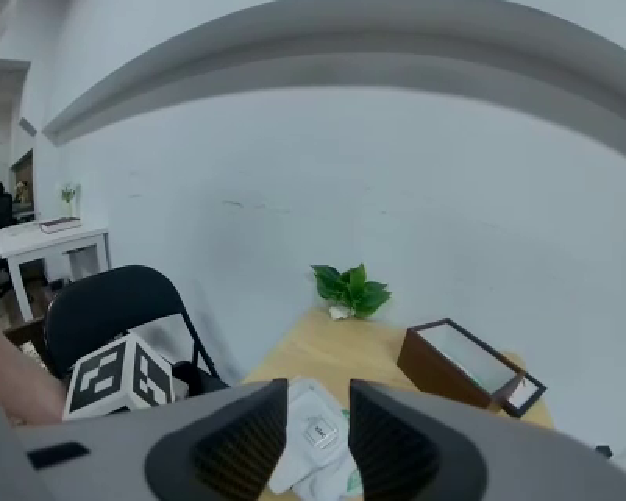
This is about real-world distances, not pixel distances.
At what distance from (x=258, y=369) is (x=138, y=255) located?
1065 mm

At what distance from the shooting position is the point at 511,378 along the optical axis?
30.1 centimetres

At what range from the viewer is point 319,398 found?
1.012 ft

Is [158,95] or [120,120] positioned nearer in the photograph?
[158,95]

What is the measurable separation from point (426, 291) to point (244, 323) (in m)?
0.64

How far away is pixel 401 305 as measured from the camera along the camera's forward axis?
595mm

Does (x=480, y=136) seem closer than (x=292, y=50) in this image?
Yes

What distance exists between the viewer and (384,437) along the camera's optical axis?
0.07 meters

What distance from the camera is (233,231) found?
776 millimetres

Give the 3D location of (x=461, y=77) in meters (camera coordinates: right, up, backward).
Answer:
(0.346, 0.416, -0.435)

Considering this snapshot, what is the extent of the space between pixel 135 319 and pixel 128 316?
24 millimetres

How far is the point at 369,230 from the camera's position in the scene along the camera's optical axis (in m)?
0.60

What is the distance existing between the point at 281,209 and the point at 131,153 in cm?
92.4

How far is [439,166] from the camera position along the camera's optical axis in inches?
19.68

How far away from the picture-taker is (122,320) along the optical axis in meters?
0.61

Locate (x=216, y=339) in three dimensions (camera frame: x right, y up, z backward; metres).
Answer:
(-0.420, -0.380, -0.933)

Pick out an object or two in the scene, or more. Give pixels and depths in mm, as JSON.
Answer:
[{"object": "pack", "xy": [317, 448], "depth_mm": 237}]

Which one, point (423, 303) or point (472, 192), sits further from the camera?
point (423, 303)
